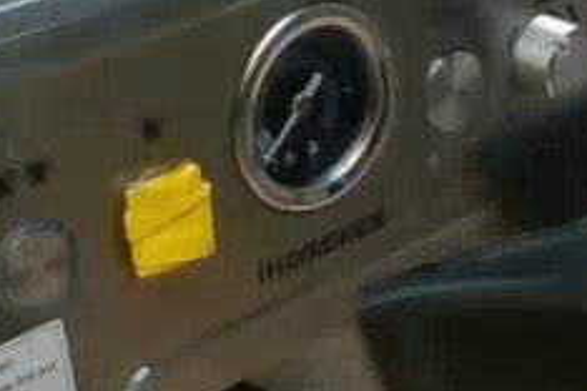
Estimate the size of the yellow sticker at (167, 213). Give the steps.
True size ≈ 2.2 cm
Edges: (159, 168), (179, 269)
Size in pixels = √((179 − 159)² + (269 − 168)²) = 103 px
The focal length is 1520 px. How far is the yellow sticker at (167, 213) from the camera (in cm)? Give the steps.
Distance from the camera = focal length × true size / size in pixels = 1520 × 2.2 / 103 = 32.5 cm
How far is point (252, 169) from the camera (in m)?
0.326
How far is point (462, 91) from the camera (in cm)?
36.3
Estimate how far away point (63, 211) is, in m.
0.295
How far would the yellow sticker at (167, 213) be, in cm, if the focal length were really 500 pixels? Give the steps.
Distance from the camera = focal length × true size / size in pixels = 500 × 2.2 / 103 = 10.7 cm
